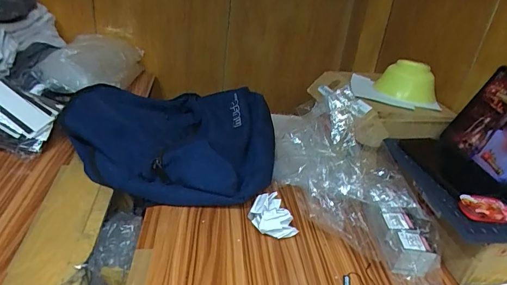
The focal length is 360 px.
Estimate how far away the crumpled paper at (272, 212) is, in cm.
58.4
